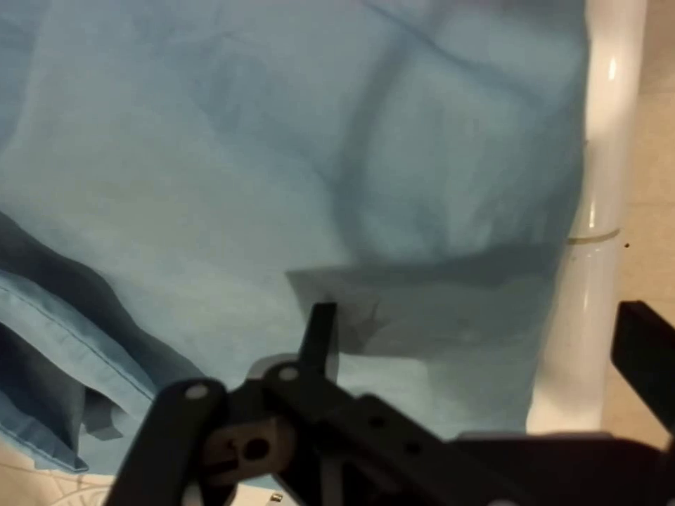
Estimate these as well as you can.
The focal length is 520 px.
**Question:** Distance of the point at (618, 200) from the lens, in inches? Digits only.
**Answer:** 6.7

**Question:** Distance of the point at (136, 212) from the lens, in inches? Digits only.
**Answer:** 6.5

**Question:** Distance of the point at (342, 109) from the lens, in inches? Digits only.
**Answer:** 5.5

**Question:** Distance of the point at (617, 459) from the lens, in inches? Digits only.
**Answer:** 3.4

